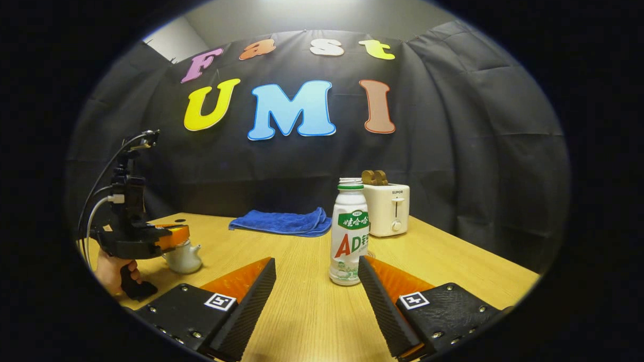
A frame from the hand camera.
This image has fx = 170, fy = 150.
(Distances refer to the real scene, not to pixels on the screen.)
distance pixel (437,136) to pixel (171,174): 1249 millimeters.
estimated 3D distance, pixel (441,99) to pixel (363,61): 443 millimeters.
pixel (211,125)–pixel (385,94) distance: 788 millimeters.
camera depth of pixel (211,125): 587 millimeters.
